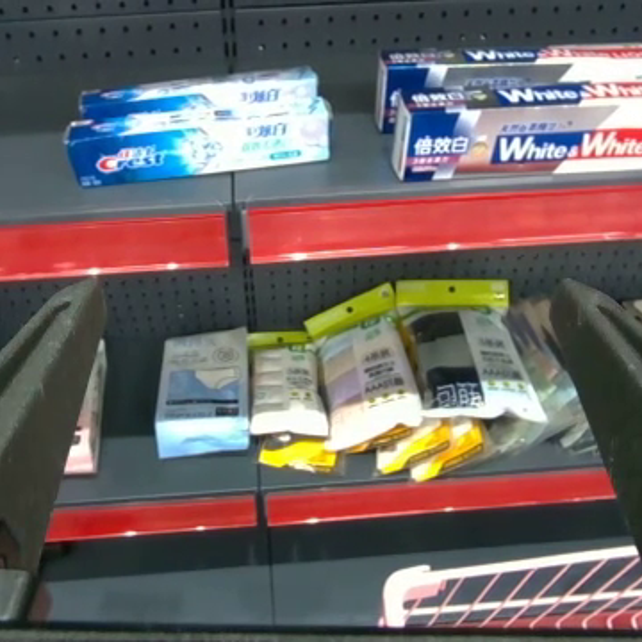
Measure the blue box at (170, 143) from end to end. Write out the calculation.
Actual size ≈ 19.5 cm
Endpoints: (69, 155), (328, 126)
Apparent size = sqrt((328 - 69)^2 + (155 - 126)^2) = 261 px
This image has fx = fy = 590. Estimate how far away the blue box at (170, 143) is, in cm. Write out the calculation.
Depth = focal length * actual size / apparent size = 590 * 19.5 / 261 = 44.1 cm
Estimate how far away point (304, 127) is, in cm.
45.3
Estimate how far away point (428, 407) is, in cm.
71.4
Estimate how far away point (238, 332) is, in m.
0.853
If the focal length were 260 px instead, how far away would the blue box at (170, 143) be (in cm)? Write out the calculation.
Depth = focal length * actual size / apparent size = 260 * 19.5 / 261 = 19.4 cm
